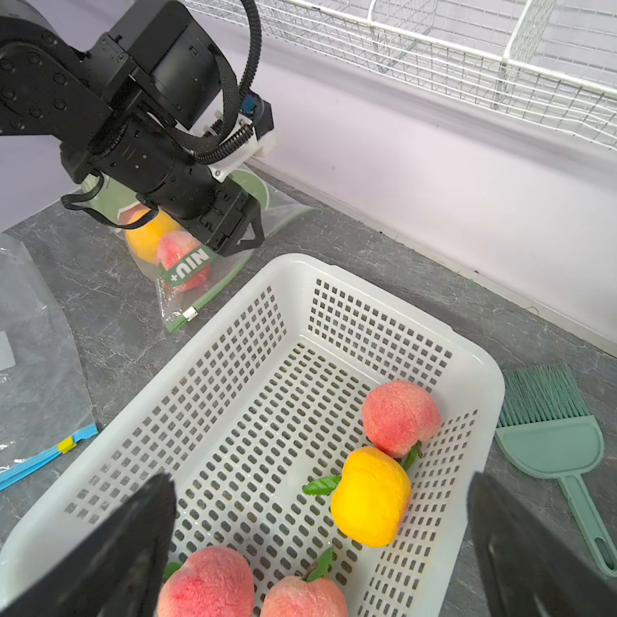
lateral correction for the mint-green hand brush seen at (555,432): Right 26 centimeters
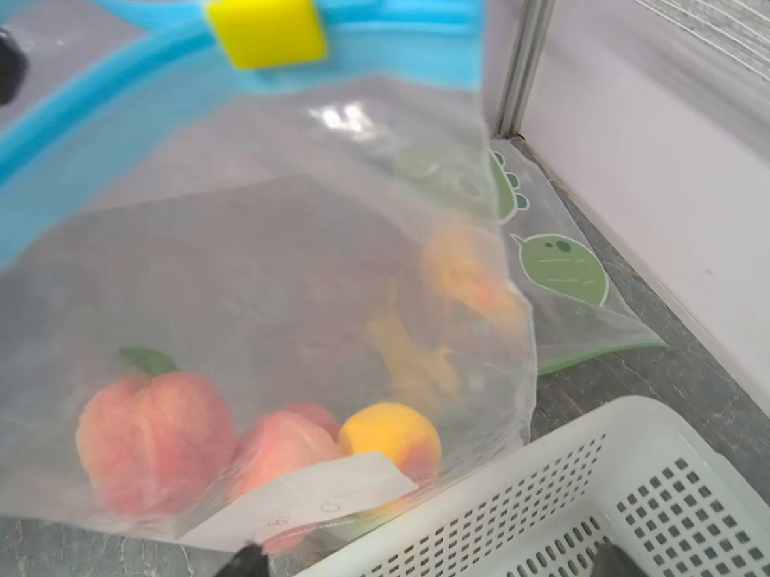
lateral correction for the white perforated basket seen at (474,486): Right 3 centimeters
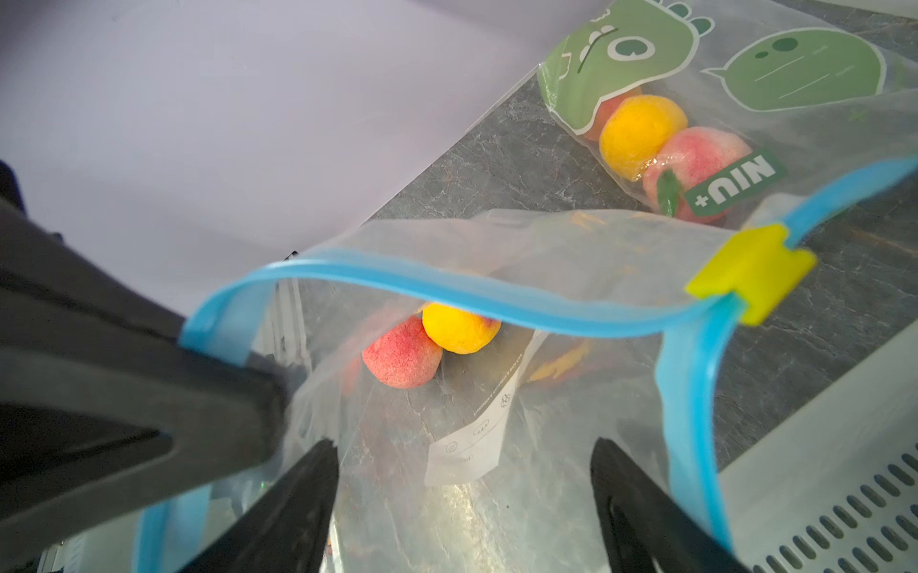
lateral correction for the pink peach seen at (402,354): Left 6 centimeters
